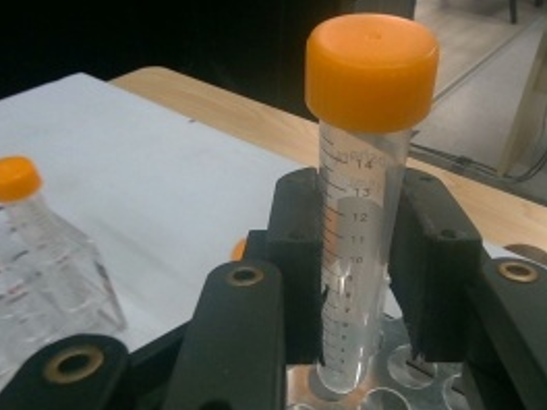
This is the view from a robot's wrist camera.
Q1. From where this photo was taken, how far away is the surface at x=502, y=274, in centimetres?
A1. 6.9 cm

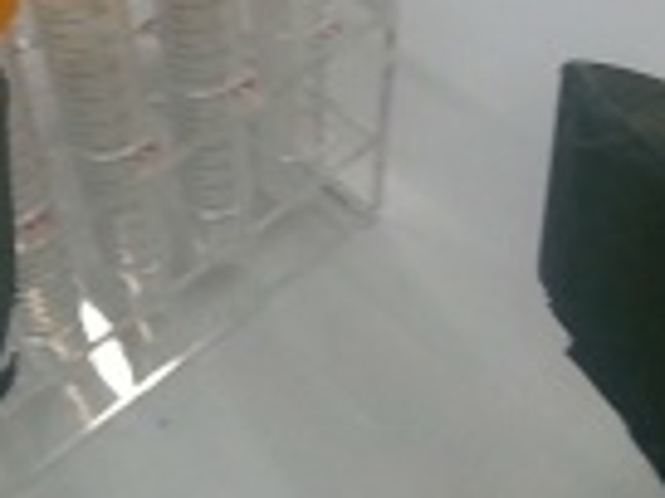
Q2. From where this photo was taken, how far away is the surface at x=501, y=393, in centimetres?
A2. 24.8 cm

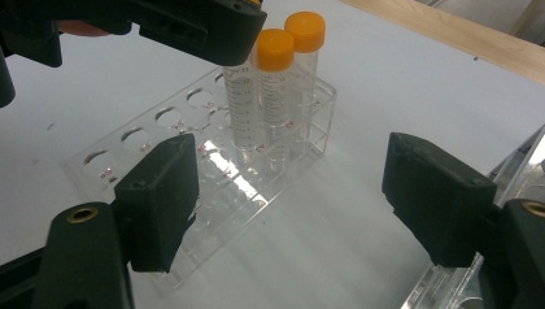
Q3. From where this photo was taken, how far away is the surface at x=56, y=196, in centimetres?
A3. 23.0 cm

